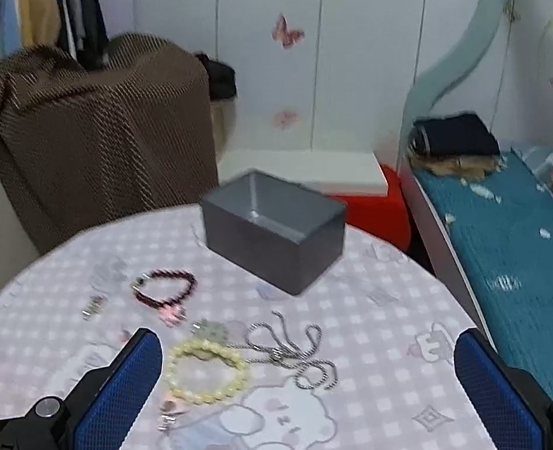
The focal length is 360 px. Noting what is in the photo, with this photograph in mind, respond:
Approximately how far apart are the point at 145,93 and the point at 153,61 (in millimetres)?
150

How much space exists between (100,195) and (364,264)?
0.64m

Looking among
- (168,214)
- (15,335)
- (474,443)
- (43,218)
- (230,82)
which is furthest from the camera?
(230,82)

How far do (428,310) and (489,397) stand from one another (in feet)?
0.94

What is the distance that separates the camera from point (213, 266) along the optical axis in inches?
16.19

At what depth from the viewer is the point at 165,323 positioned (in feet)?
1.11

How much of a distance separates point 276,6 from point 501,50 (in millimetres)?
936

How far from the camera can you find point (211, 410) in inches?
10.24

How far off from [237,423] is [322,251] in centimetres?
19.3

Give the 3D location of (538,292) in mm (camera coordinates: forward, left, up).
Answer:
(708, -639, -165)

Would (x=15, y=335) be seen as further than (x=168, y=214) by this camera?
No

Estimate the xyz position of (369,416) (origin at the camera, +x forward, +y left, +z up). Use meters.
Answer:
(0.249, -0.070, -0.150)

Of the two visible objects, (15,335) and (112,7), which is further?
(112,7)

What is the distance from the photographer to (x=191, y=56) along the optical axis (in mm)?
1047

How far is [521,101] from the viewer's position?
49.81 inches

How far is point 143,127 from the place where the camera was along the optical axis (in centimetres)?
77.3

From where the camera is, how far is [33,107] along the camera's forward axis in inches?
27.76

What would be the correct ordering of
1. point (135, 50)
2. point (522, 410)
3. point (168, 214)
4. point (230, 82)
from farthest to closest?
point (230, 82) → point (135, 50) → point (168, 214) → point (522, 410)

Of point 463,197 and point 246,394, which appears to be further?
point 463,197

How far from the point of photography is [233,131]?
1.50m

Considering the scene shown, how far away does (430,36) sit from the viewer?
1.19 m

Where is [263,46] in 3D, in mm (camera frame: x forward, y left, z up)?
(1293, 61, 695)

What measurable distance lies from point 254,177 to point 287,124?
1070mm
